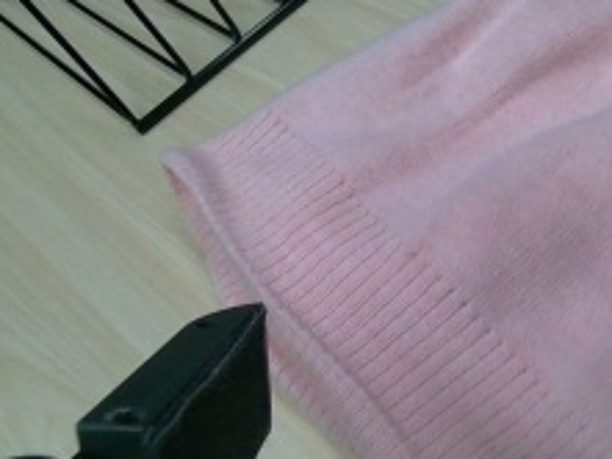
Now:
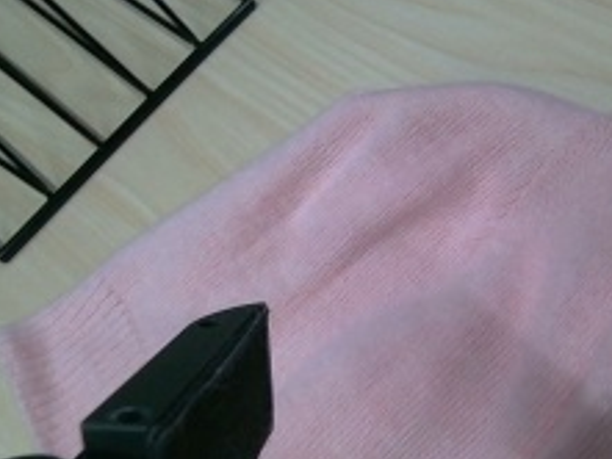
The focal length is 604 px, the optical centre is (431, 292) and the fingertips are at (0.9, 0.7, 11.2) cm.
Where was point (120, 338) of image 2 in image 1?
[293, 152]
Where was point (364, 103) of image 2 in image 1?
out of view
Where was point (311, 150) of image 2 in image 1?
[476, 4]
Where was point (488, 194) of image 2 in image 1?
out of view
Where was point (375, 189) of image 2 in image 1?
[538, 31]
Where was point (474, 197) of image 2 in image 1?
out of view
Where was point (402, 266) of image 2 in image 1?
[559, 100]
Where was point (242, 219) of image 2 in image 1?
[411, 59]
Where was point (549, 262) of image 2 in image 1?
out of view
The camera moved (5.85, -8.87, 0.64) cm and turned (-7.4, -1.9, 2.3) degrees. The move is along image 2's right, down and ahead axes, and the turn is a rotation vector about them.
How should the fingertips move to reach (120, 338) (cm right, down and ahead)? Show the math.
Same point in image 1: (293, 152)
Lens distortion: small
Without the rotation = (293, 152) rotated by (7.4, 1.9, -2.3) degrees = (302, 74)
Disparity in y = 74 - 338 = -264 px
Pixels from centre = 74 - 292 = -218 px
Depth = (focal length × move down - pixels from centre × move ahead) / disparity = (604 × (-8.87) - (-218) × 0.64) / (-264) = (-5357.48 - (-139.52)) / (-264) = -5217.96 / (-264) = 19.8 cm
Right of the camera = (x - centre x) × depth / focal length = (120 - 431) × 19.8 / 604 = -10.2 cm
Down from the camera = (y - centre y) × depth / focal length = (338 - 292) × 19.8 / 604 = 1.5 cm
Offset = (right, down, depth) - fingertips = (-10.2, 1.5, 19.8) - (0.9, 0.7, 11.2) = (-11.1, 0.8, 8.6) cm
Between the fingers? no
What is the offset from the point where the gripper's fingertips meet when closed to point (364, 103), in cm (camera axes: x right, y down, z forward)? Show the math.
Same point in image 1: out of view, so can't triangulate
Estimated depth ≈ 19.7 cm
Right of the camera = (x - centre x) × depth / focal length = (364 - 431) × 19.7 / 604 = -2.2 cm
Down from the camera = (y - centre y) × depth / focal length = (103 - 292) × 19.7 / 604 = -6.2 cm
Offset = (right, down, depth) - fingertips = (-2.2, -6.2, 19.7) - (0.9, 0.7, 11.2) = (-3.1, -6.9, 8.5) cm
Between the fingers? no
